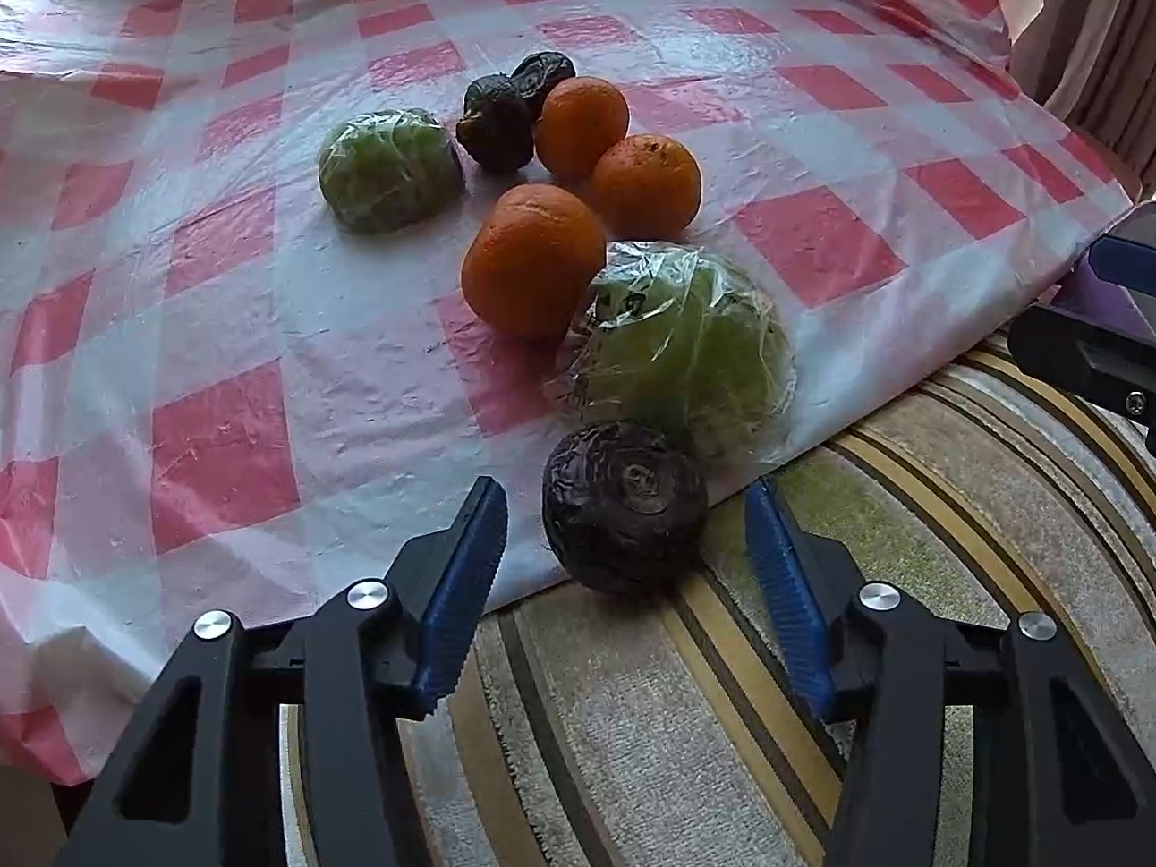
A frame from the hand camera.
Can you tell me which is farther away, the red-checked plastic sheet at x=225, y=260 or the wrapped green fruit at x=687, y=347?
The red-checked plastic sheet

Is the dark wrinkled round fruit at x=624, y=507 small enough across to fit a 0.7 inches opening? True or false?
False

